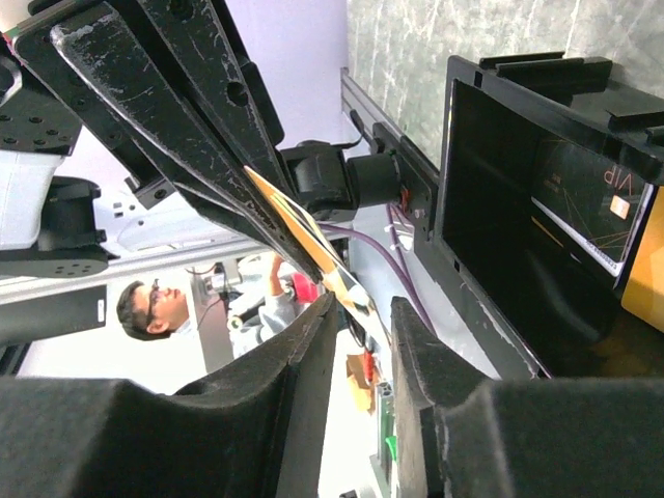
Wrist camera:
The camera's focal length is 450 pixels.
**Tell me the distance between the camera and the surface at column 139, row 265. I need it in cm. Answer in JSON.**
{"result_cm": 82.8}

**I need the actual distance from the surface at column 216, row 174 to the surface at column 503, row 273, not the on-screen one. I need it in cm. Answer in JSON.**
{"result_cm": 17.1}

**Please determine how far apart the surface at column 299, row 241 and the surface at column 208, row 448 are. I need it in cm. Answer in JSON.**
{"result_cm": 14.0}

